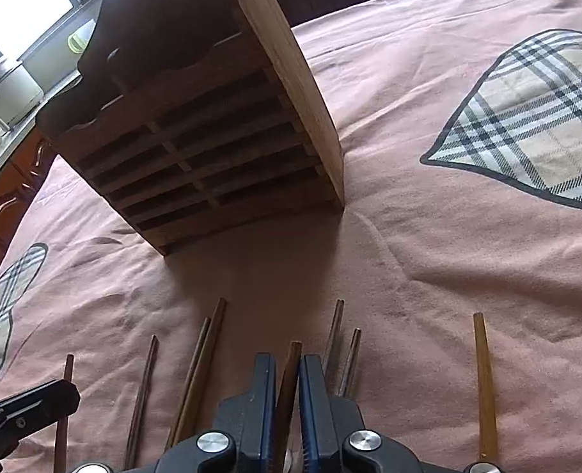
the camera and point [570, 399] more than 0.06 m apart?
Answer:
Yes
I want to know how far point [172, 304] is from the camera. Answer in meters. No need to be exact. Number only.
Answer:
0.24
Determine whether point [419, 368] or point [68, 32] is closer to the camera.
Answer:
point [419, 368]
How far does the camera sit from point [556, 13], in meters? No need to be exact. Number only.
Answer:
0.26
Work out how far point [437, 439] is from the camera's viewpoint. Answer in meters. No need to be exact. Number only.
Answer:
0.12
